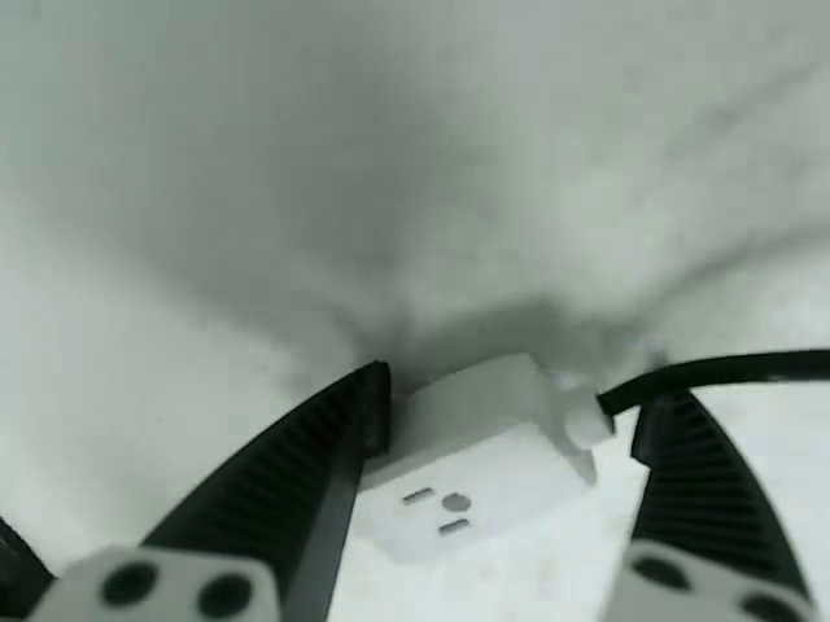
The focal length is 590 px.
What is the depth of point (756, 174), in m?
0.099
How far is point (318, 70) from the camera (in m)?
0.098
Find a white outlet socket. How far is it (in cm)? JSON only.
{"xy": [480, 454], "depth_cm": 11.7}
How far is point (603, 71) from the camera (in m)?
0.092
